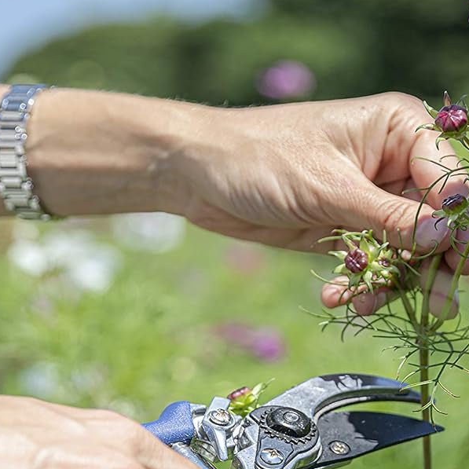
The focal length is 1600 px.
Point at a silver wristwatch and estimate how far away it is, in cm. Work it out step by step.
Location: (16, 152)
Endpoints: (12, 86), (19, 217)
Size in the image = sqrt((19 - 12)^2 + (217 - 86)^2) = 131 px
Physical size: about 6.3 cm
Distance = focal length * physical size / size in the image = 1600 * 6.3 / 131 = 76.9 cm
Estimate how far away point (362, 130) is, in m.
0.660
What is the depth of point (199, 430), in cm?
60.7
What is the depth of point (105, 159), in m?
0.754
